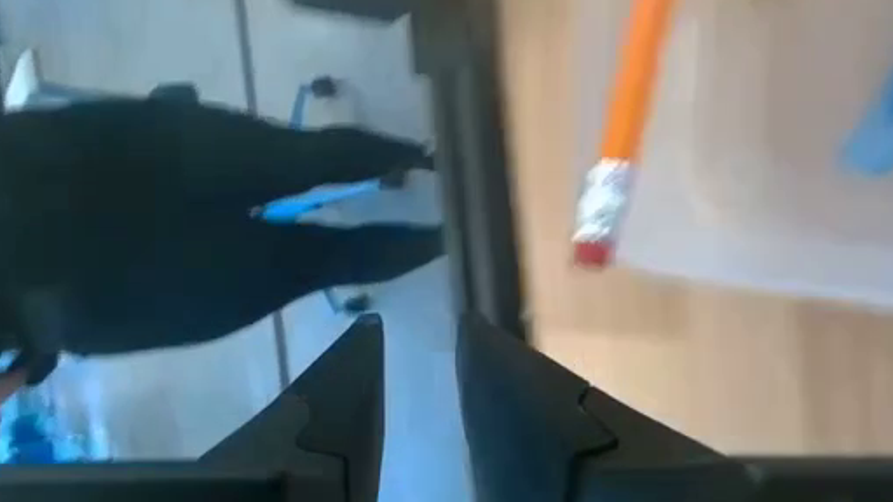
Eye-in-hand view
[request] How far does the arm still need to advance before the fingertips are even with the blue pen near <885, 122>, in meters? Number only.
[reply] 0.010
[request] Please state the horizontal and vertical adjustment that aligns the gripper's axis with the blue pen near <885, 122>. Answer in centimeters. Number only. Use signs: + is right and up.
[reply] (+8.6, +4.1)
